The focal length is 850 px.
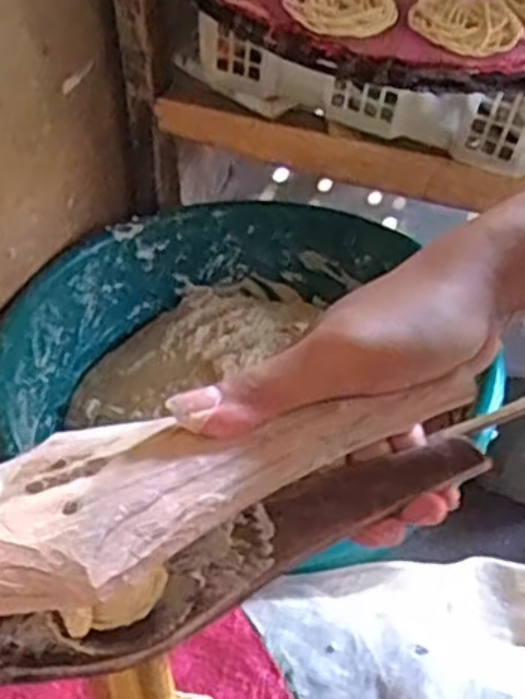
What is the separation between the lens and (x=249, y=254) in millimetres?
901

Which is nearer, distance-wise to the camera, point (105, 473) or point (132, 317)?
point (105, 473)

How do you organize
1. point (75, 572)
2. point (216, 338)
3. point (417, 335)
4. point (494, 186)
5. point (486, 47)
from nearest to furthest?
point (75, 572) → point (417, 335) → point (486, 47) → point (494, 186) → point (216, 338)

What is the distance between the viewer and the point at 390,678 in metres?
0.475

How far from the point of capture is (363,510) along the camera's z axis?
33.5cm

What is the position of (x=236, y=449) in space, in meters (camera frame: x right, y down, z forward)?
(-0.009, 0.033, 0.280)

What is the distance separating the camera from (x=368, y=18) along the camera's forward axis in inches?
20.01

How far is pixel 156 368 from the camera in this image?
0.820 m

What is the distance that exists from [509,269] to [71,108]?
0.597 m

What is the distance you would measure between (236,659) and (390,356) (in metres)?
0.207

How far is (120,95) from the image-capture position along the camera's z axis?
0.850 m

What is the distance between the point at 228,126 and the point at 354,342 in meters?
0.584

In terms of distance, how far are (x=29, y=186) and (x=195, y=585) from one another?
54.3cm

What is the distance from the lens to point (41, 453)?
0.289m

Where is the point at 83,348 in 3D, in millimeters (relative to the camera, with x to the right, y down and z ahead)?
(-179, 0, 859)

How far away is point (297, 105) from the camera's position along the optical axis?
77.9 centimetres

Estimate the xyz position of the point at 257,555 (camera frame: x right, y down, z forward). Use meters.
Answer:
(-0.002, 0.078, 0.316)

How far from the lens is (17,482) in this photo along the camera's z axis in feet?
0.904

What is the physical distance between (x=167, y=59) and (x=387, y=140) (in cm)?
22.4

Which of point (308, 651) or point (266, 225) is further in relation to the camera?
point (266, 225)

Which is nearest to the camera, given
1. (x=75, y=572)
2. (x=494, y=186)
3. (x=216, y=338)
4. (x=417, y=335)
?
(x=75, y=572)

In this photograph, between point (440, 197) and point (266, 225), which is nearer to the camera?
point (440, 197)

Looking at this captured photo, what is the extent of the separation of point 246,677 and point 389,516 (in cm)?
13.3
